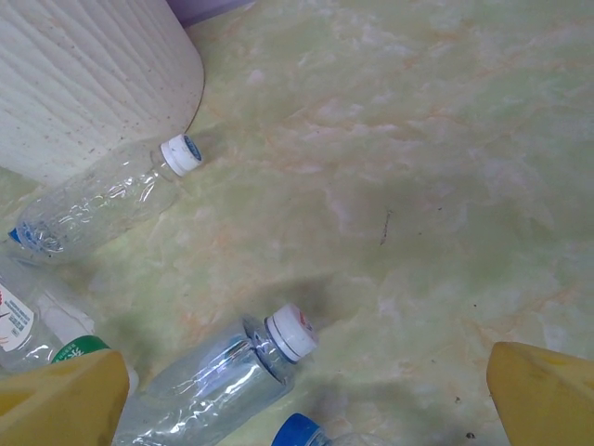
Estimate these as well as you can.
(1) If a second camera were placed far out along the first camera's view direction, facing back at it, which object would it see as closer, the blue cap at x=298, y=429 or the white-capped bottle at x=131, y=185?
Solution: The white-capped bottle.
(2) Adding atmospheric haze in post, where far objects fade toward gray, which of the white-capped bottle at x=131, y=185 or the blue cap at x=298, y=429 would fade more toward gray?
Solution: The white-capped bottle.
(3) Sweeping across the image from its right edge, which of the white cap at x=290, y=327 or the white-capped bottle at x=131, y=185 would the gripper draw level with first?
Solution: The white cap.
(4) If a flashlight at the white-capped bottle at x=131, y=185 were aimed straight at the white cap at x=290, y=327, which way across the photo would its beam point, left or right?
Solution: Right.
